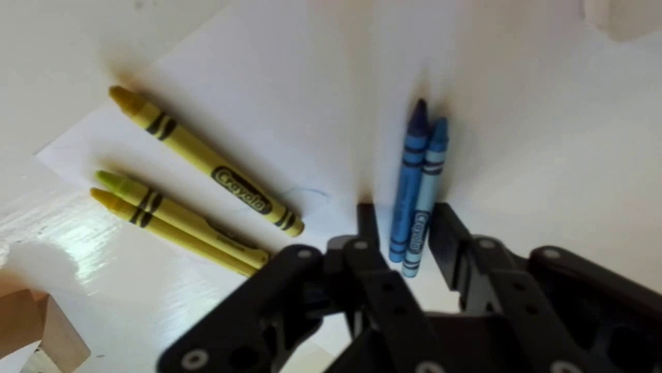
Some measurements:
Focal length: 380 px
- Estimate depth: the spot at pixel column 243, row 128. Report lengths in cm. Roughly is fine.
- Close to 14 centimetres.
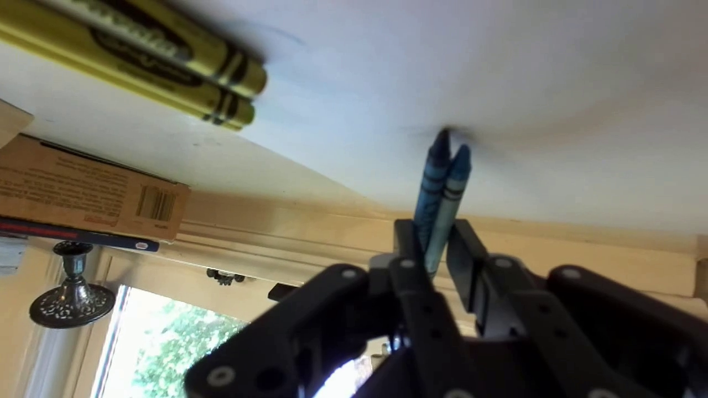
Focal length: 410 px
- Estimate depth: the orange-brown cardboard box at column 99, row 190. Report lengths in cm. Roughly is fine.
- Close to 30 centimetres.
